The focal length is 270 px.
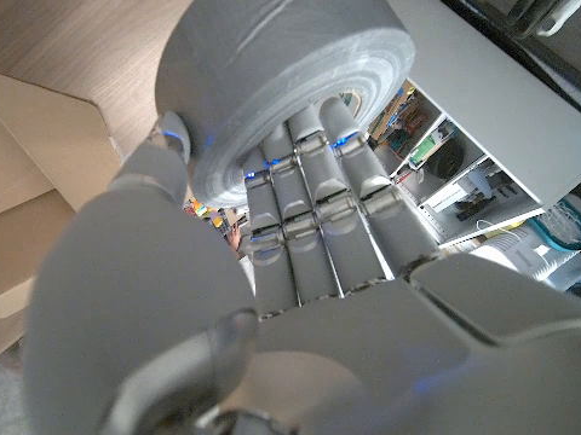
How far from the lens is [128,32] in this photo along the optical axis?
1.149 feet

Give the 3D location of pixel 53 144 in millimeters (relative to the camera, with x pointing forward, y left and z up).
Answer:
(225, 219, 63)

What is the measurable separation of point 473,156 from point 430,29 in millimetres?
805

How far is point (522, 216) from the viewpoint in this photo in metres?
1.662

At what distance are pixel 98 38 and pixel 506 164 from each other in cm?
175.0

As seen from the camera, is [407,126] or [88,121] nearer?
[88,121]

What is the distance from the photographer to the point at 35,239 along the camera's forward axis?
1.258 ft

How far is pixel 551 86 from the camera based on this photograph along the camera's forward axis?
5.209ft

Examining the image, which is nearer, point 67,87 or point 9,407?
point 67,87

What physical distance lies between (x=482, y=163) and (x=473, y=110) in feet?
1.740

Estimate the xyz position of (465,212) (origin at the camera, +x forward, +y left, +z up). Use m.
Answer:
(2.112, -1.234, 0.028)

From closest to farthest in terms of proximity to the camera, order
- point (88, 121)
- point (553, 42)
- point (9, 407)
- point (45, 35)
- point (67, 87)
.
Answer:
point (88, 121), point (45, 35), point (67, 87), point (9, 407), point (553, 42)

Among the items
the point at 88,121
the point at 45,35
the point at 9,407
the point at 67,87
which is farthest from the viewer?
the point at 9,407

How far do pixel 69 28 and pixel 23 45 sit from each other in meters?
0.053

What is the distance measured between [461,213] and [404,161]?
0.547m

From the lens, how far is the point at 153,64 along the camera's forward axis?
40.4 centimetres

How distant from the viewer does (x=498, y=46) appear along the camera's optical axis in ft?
5.385

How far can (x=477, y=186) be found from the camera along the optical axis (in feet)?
6.450

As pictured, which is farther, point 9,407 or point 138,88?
point 9,407

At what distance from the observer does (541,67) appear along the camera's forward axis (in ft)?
5.118

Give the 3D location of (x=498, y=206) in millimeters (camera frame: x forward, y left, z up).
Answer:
(1901, -1299, 60)

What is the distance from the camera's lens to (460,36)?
1648mm

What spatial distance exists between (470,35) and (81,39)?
194.1 centimetres
